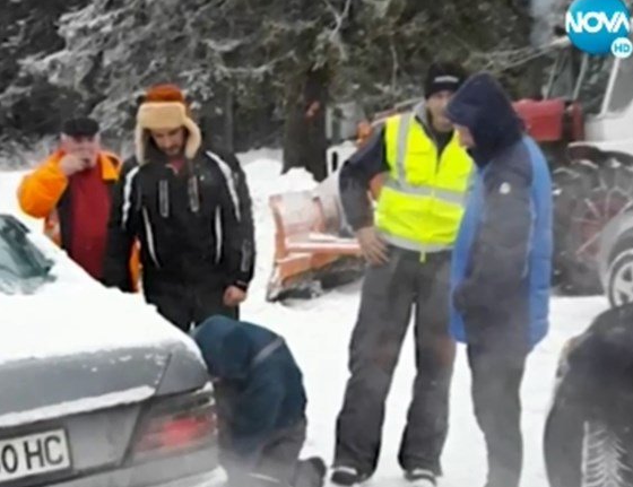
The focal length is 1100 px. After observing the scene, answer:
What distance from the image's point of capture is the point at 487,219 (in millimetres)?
3512

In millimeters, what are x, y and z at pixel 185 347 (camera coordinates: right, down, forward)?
(-333, 265, 2799)

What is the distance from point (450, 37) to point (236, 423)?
12.5 m

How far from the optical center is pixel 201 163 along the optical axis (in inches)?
170

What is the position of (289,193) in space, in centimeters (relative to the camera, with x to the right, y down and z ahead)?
(-23, -44, 967)

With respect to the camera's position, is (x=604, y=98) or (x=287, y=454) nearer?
(x=287, y=454)

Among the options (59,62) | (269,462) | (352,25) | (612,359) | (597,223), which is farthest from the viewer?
(59,62)

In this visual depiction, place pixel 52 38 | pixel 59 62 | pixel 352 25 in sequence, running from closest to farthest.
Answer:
pixel 352 25 < pixel 59 62 < pixel 52 38

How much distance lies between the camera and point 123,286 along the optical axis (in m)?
4.54

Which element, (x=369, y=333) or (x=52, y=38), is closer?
(x=369, y=333)

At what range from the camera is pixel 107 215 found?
4.80 meters

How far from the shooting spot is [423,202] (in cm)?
415

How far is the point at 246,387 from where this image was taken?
3820 mm

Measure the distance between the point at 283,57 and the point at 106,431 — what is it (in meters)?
13.3

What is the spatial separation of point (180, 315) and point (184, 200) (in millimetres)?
487

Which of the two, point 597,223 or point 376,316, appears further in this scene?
point 597,223

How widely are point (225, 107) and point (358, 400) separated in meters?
14.0

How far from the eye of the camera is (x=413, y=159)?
4126 mm

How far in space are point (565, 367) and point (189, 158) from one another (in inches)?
66.9

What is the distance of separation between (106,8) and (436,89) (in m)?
14.3

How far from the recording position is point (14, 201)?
446cm

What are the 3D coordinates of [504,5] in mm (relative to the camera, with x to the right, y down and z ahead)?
(2741, -3473, 15982)

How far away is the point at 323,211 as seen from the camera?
9573 mm
